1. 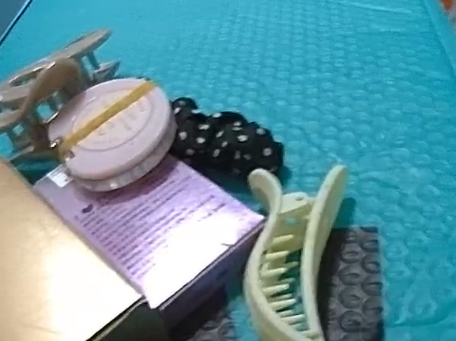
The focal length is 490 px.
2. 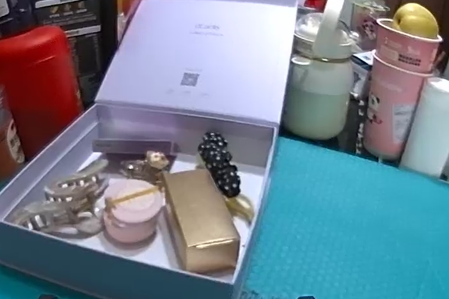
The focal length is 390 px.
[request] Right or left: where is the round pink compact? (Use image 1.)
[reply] left
